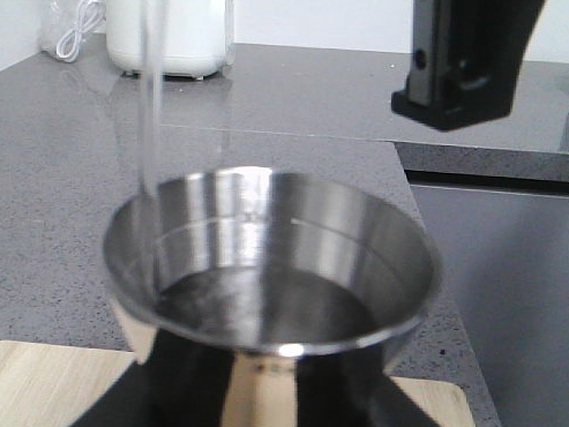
Q: How far from the camera would you say the spot at 170,5 is, in cm? Digits only.
A: 82.5
Q: How far from the camera would you say the spot at 179,81 is, in cm? Digits only.
A: 89.7
Q: How far from the camera would you say the spot at 253,323 is, in cm? Digits only.
A: 11.4
